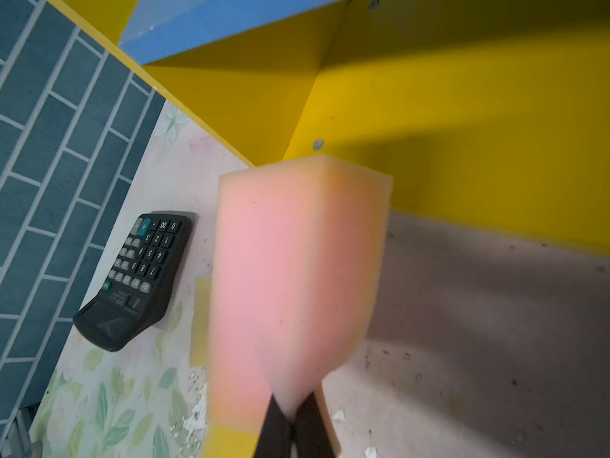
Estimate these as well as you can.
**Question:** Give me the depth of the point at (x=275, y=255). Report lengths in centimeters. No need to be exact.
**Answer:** around 8 cm

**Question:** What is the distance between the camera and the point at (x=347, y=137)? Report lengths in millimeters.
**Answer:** around 201 mm

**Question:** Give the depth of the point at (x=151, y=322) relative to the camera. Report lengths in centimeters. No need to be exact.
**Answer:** around 25 cm

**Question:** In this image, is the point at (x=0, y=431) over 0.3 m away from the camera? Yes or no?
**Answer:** yes

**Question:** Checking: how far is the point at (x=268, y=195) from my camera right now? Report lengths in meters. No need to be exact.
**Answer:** around 0.09 m

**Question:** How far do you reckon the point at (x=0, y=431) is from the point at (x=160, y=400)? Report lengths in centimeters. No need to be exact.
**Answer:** around 38 cm

